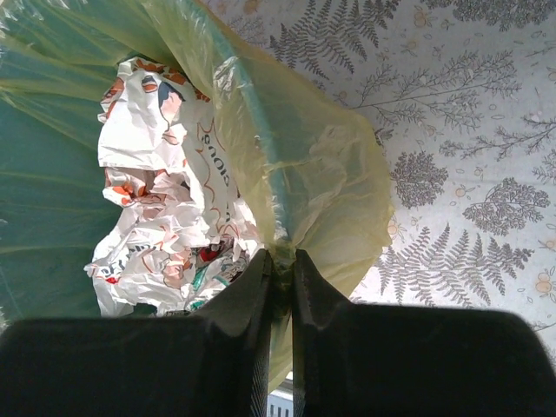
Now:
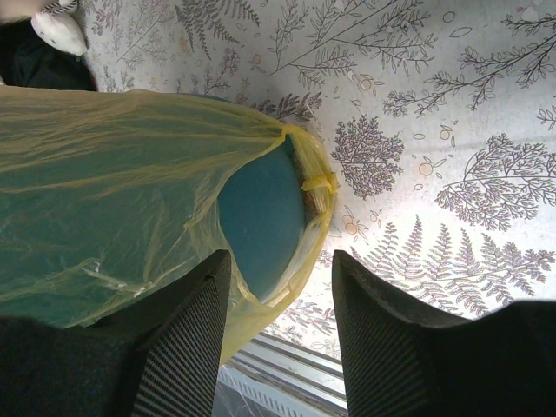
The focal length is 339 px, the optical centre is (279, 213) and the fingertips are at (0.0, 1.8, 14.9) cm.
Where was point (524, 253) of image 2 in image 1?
[514, 250]
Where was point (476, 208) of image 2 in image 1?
[489, 220]
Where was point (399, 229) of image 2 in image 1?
[431, 232]
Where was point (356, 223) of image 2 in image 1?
[397, 226]
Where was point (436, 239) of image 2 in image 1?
[458, 240]
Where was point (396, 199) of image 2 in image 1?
[434, 210]
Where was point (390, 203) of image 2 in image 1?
[429, 213]
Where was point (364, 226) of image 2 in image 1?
[404, 228]
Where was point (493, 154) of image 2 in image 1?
[504, 188]
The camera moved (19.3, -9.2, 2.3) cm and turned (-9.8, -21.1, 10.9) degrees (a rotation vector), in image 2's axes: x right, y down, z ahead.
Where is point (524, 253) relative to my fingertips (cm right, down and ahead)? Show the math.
In image 1: (514, 250)
Lens distortion: small
With the camera's turn undone = (514, 250) rotated by (9.8, 21.1, -10.9) degrees = (780, 112)
Disparity in x = 780 - 524 = 256 px
Pixels from centre = 780 - 279 = 501 px
Depth = (focal length * move right - pixels from centre * move ahead) / disparity = (339 * 19.3 - 501 * 2.3) / 256 = (6542.7 - 1152.3) / 256 = 5390.4 / 256 = 21.1 cm
Right of the camera ~ 15.5 cm
Down from the camera ~ 2.5 cm
Offset = (right, down, depth) - fingertips = (15.5, 2.5, 21.1) - (0.0, 1.8, 14.9) = (15.5, 0.7, 6.2) cm
Between the fingers? no
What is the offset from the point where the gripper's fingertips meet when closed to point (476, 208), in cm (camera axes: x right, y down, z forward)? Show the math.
In image 1: (489, 220)
Lens distortion: small
With the camera's turn undone = (489, 220) rotated by (9.8, 21.1, -10.9) degrees = (726, 78)
Disparity in x = 726 - 476 = 250 px
Pixels from centre = 726 - 279 = 447 px
Depth = (focal length * move right - pixels from centre * move ahead) / disparity = (339 * 19.3 - 447 * 2.3) / 250 = (6542.7 - 1028.1) / 250 = 5514.6 / 250 = 22.1 cm
Right of the camera ~ 13.1 cm
Down from the camera ~ -0.3 cm
Offset = (right, down, depth) - fingertips = (13.1, -0.3, 22.1) - (0.0, 1.8, 14.9) = (13.1, -2.1, 7.2) cm
Between the fingers? no
